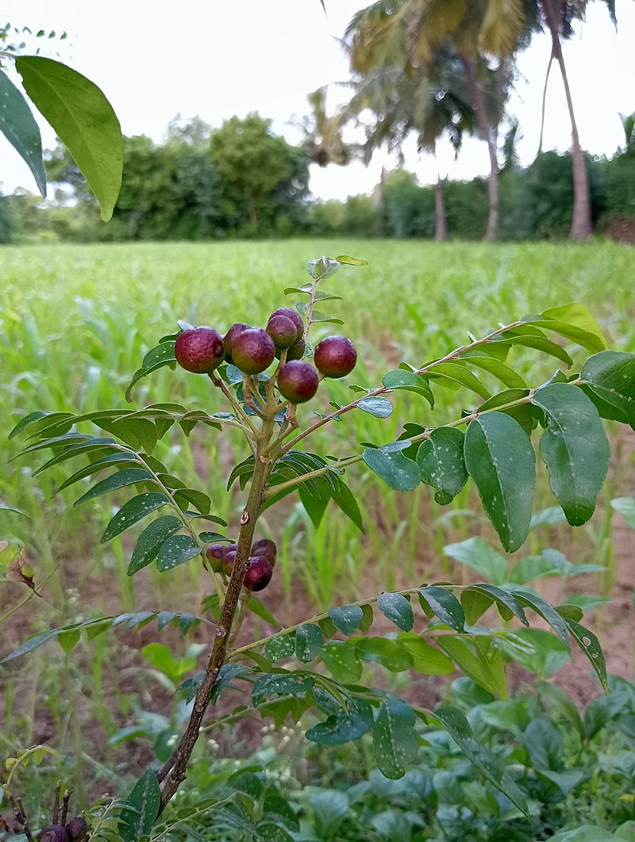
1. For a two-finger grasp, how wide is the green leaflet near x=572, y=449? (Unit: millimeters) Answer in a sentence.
I'd put it at 17 mm.
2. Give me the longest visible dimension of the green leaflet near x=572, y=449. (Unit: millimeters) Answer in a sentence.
My estimate is 35 mm.
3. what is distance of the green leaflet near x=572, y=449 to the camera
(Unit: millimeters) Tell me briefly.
194 mm, roughly.
